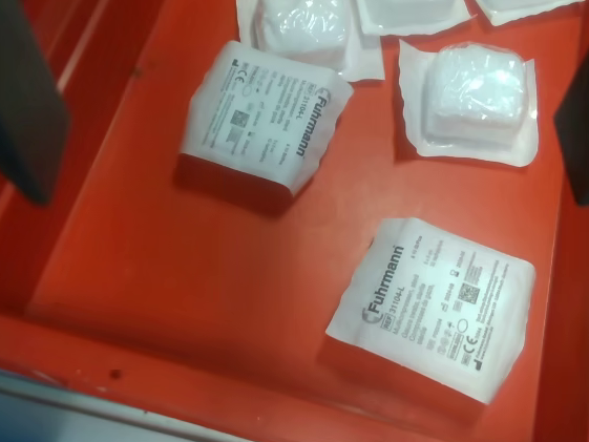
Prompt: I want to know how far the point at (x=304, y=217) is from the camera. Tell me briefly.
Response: It's about 34.8 cm away.

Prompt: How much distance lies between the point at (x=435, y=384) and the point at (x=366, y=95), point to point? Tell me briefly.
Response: That's roughly 16.8 cm.

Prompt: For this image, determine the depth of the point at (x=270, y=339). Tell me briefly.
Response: It's roughly 32.4 cm from the lens.

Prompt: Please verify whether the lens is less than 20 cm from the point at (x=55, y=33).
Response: no

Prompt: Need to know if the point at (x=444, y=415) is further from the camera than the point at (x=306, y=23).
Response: no

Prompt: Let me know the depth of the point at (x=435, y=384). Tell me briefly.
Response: The camera is 31.6 cm from the point at (x=435, y=384).

